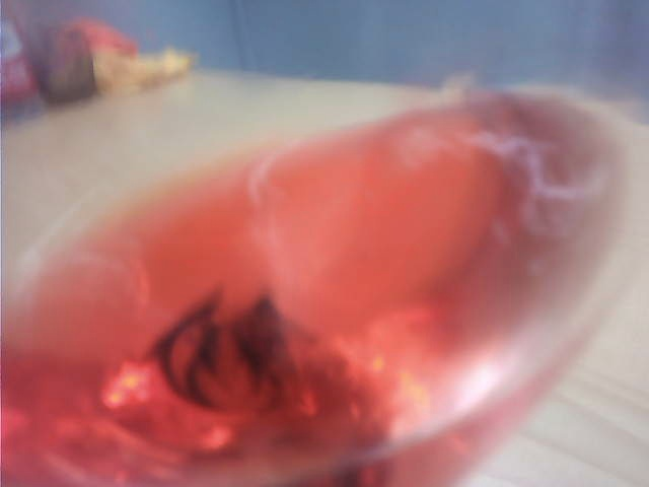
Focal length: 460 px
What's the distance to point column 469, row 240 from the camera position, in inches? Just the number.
11.7
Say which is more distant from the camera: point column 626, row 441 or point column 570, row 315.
point column 570, row 315
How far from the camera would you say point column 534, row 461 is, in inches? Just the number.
6.5
